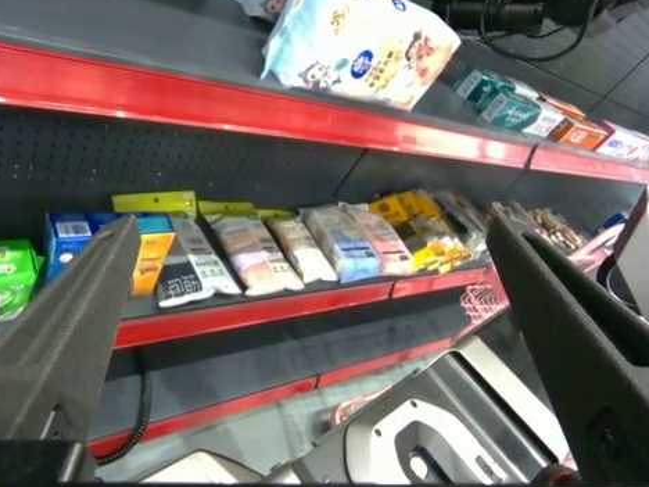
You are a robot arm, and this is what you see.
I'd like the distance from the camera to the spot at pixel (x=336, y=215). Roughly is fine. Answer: Around 42 inches.
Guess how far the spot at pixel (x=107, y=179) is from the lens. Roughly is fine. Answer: About 29 inches from the camera.
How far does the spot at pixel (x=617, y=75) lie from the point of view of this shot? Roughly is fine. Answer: Approximately 56 inches.
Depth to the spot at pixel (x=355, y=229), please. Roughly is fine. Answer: It's about 42 inches away.
